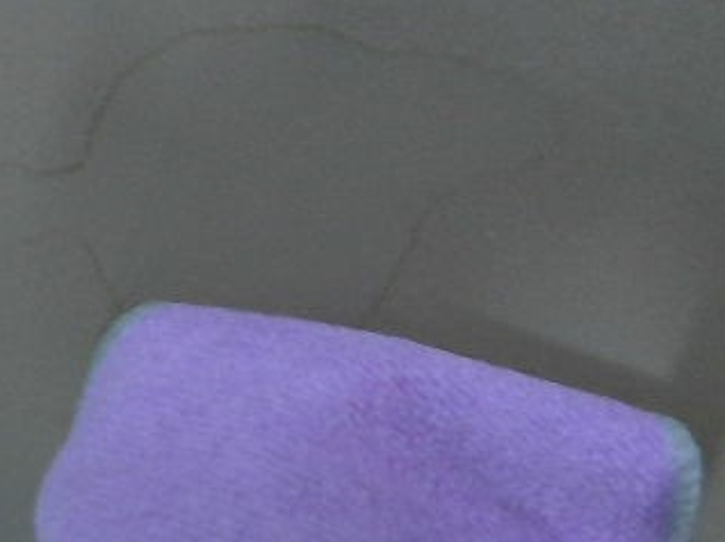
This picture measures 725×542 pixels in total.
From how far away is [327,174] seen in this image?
0.186 m

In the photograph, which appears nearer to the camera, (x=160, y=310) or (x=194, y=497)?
(x=194, y=497)

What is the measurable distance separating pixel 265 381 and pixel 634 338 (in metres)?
0.066

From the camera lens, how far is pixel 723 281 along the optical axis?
0.617ft

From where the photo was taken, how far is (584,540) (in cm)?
18.7

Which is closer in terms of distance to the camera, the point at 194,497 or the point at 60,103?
the point at 194,497

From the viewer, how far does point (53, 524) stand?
0.536ft

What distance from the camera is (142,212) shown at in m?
0.189

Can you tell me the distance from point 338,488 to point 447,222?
52 millimetres

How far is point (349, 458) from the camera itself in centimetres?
16.9

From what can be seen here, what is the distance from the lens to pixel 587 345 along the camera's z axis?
0.628 feet

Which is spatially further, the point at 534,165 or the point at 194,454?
the point at 534,165

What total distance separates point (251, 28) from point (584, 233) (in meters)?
0.067

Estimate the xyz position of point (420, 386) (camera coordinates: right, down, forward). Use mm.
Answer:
(10, 19, 177)

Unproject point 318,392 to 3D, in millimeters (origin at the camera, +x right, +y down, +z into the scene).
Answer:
(-7, 20, 172)

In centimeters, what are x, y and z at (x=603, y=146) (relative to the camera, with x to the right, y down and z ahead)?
(4.0, -2.1, 18.4)

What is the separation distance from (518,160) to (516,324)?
0.029 m

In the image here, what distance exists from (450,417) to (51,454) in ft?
0.258

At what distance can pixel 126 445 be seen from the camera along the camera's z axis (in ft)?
0.552

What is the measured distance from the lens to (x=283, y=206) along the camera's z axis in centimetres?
18.8

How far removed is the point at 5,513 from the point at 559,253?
11.7 cm
